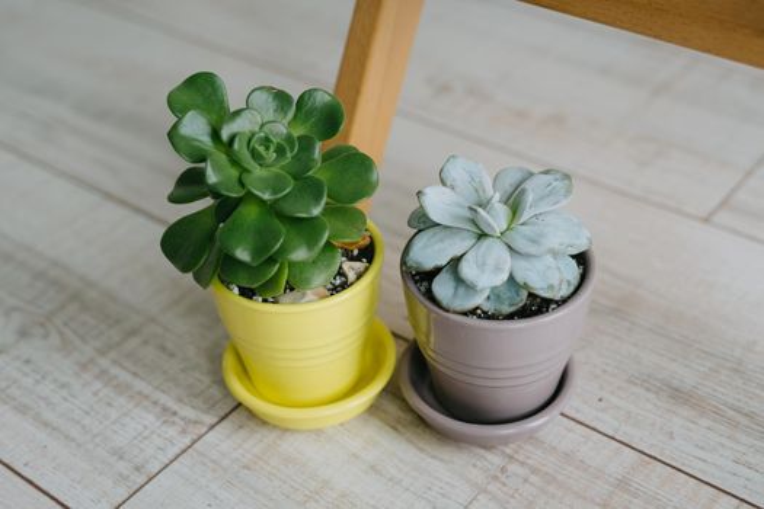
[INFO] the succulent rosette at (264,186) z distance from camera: 69.4 cm.
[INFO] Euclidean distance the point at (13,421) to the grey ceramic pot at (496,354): 26.1 cm.
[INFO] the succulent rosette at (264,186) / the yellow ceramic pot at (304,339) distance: 8.8 cm.
